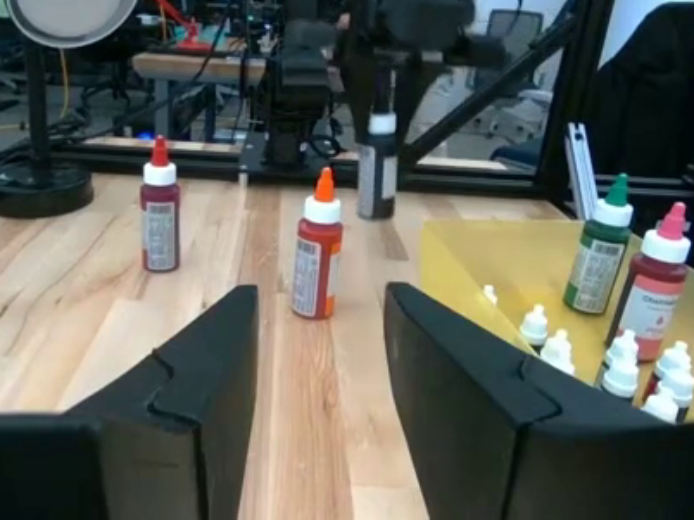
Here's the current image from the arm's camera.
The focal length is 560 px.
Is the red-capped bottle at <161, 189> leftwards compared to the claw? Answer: Yep
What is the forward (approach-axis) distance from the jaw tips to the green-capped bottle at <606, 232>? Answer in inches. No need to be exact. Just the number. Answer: 13
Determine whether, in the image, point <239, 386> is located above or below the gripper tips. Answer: Below
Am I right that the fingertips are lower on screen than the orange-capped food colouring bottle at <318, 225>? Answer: Yep
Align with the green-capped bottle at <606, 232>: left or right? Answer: right
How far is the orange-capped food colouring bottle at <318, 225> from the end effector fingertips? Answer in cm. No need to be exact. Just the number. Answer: 31
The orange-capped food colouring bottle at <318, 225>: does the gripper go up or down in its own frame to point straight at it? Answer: down
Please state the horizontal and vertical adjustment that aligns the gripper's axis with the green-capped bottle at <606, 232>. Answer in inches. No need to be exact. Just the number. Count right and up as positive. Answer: [10, -5]
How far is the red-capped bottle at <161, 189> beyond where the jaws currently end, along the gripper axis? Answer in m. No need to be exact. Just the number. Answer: 0.36
